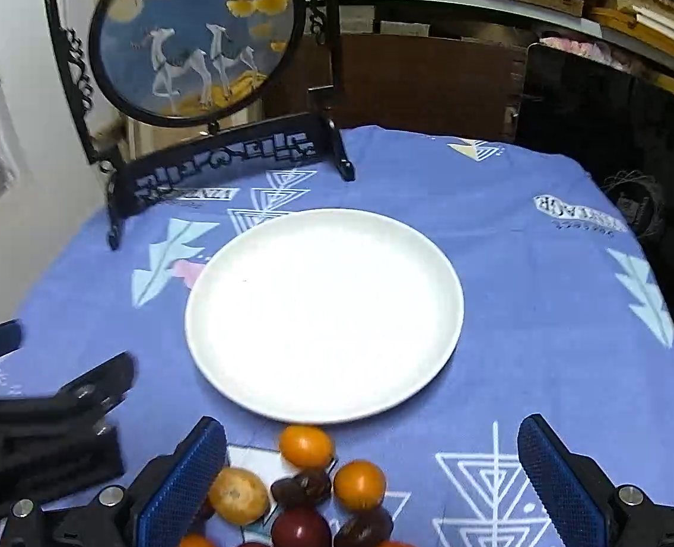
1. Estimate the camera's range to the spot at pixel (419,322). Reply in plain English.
The z-distance from the camera to the spot at pixel (419,322) is 31.8 centimeters.
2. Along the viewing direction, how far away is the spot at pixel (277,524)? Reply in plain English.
The distance between the lens and the spot at pixel (277,524) is 18.7 centimeters.
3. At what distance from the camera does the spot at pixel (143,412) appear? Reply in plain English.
From the viewpoint of this photo, the spot at pixel (143,412) is 28.5 centimeters away.
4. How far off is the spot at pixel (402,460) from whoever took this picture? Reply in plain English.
The z-distance from the camera to the spot at pixel (402,460) is 24.3 centimeters.
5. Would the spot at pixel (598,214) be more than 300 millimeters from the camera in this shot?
Yep
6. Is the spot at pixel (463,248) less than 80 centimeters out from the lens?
Yep
